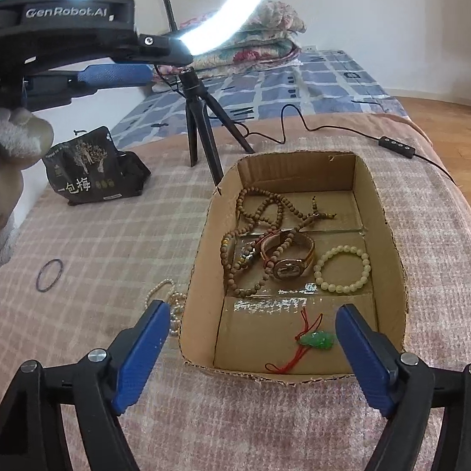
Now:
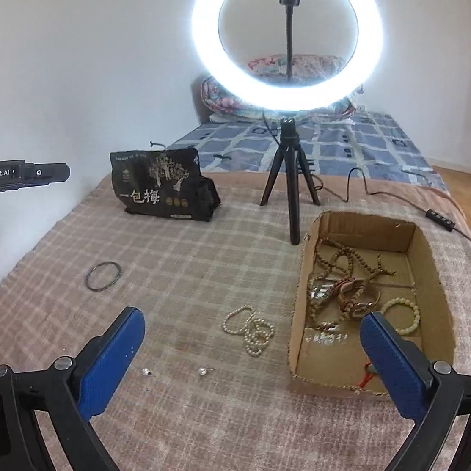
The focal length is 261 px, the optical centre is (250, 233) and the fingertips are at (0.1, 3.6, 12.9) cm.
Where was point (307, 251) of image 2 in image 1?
[219, 207]
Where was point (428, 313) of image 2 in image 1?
[378, 262]
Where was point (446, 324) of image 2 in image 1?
[397, 276]
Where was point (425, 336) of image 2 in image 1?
[377, 292]
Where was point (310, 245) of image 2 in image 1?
[225, 200]
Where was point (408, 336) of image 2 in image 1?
[355, 293]
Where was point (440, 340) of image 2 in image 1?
[392, 298]
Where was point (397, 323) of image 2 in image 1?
[340, 278]
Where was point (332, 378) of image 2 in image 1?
[257, 358]
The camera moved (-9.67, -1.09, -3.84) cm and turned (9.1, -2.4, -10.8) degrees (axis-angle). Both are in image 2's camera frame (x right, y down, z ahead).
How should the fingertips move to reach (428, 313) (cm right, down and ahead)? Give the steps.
In image 1: (378, 262)
Lens distortion: too large to triangulate
Estimated depth ≈ 25.8 cm
Right of the camera ≈ 22.1 cm
Down from the camera ≈ 9.9 cm
Offset = (right, down, depth) − fingertips = (22.1, 9.9, 25.8) − (0.1, 3.6, 12.9) = (22.0, 6.3, 12.9) cm
Would closing now pinch that exact spot? no
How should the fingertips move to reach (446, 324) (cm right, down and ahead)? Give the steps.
In image 1: (397, 276)
Lens distortion: too large to triangulate
Estimated depth ≈ 21.1 cm
Right of the camera ≈ 21.4 cm
Down from the camera ≈ 9.9 cm
Offset = (right, down, depth) − fingertips = (21.4, 9.9, 21.1) − (0.1, 3.6, 12.9) = (21.3, 6.3, 8.2) cm
Would closing now pinch that exact spot? no
